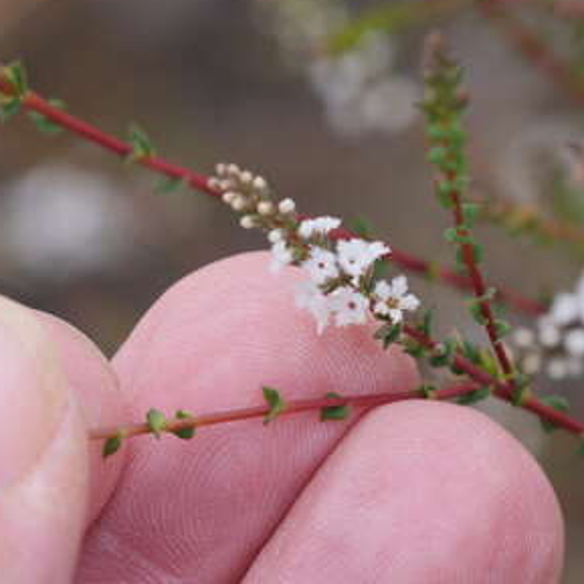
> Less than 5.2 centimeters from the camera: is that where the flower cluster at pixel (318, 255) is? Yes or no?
no
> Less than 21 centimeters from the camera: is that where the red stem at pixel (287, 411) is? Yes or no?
yes
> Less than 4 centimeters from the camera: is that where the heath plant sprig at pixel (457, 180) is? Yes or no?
no
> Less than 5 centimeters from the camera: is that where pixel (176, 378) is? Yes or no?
no
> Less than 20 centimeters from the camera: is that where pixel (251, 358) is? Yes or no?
yes
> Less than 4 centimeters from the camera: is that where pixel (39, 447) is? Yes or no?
no
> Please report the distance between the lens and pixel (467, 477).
11.2 centimeters
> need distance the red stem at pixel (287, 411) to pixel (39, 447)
1.5 centimeters
